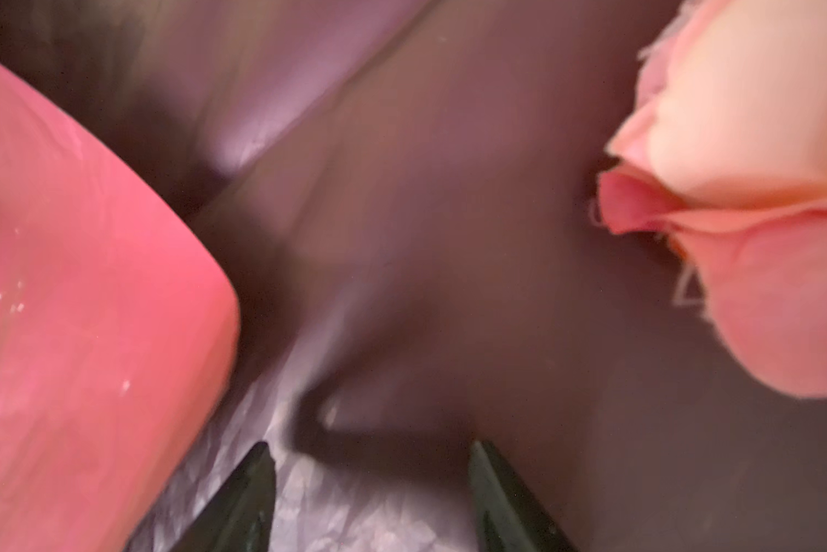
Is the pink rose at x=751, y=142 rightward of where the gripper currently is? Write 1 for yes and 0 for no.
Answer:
1
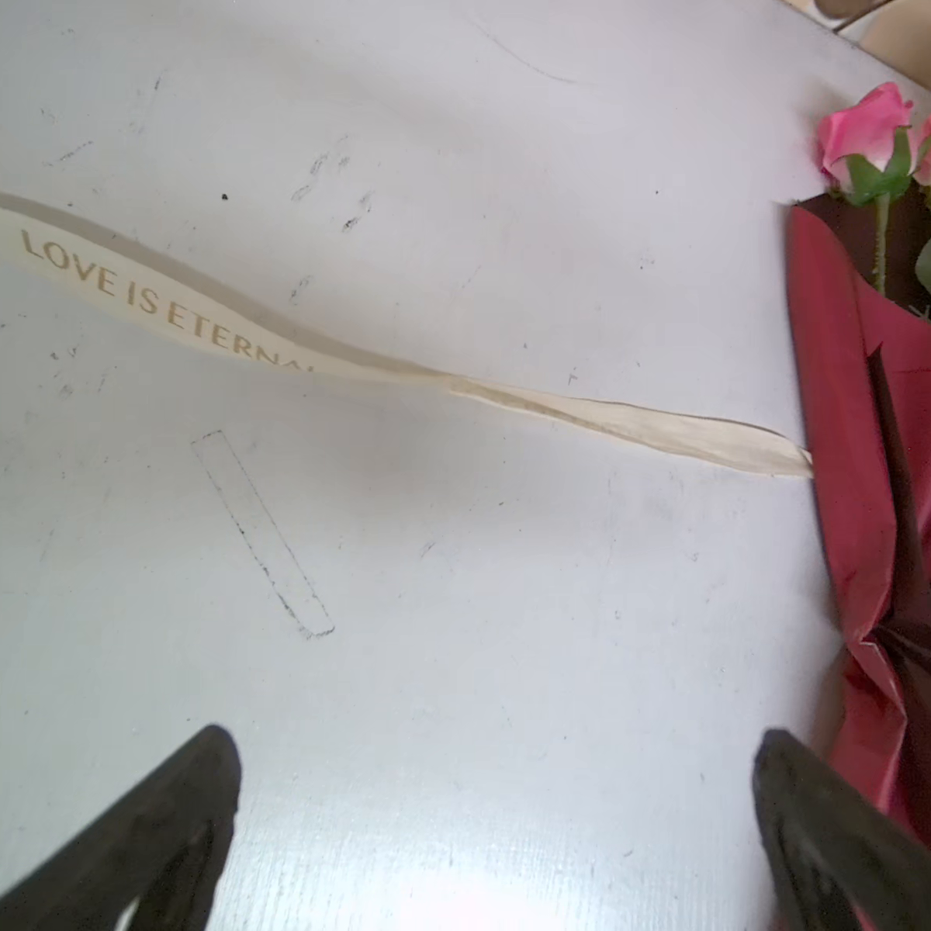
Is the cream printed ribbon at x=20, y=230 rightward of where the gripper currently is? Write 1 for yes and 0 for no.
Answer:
0
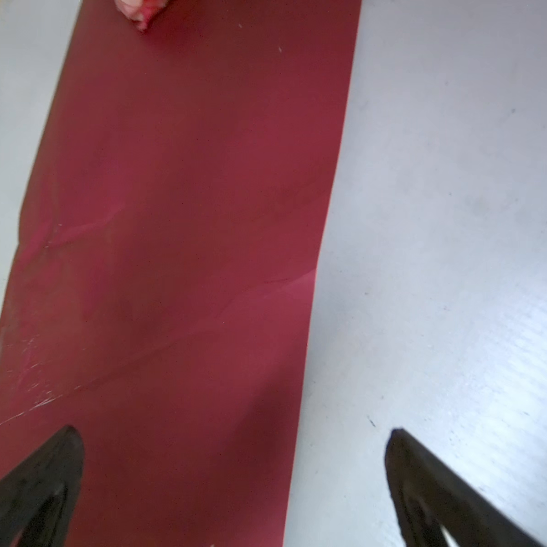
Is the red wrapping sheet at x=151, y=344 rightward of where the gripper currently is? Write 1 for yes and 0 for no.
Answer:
0
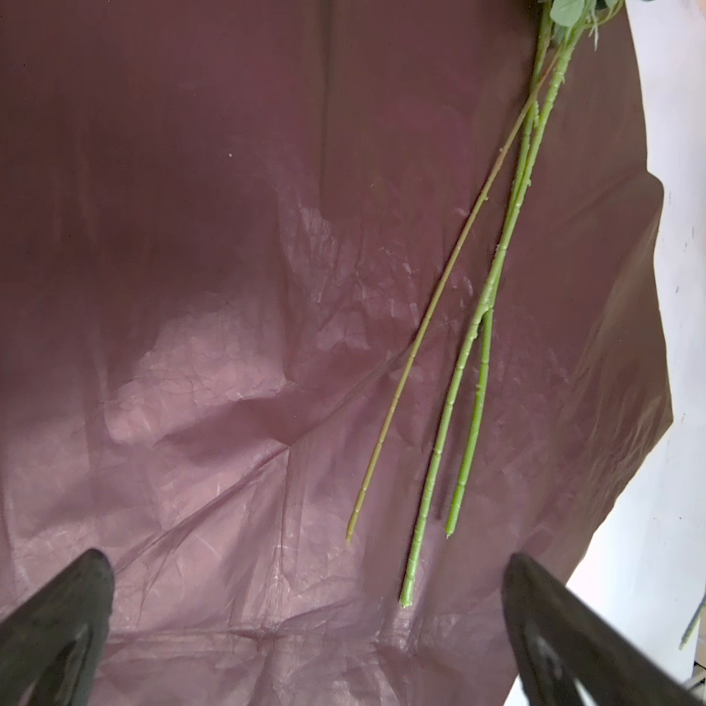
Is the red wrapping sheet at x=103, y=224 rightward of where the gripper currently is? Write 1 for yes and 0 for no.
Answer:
0
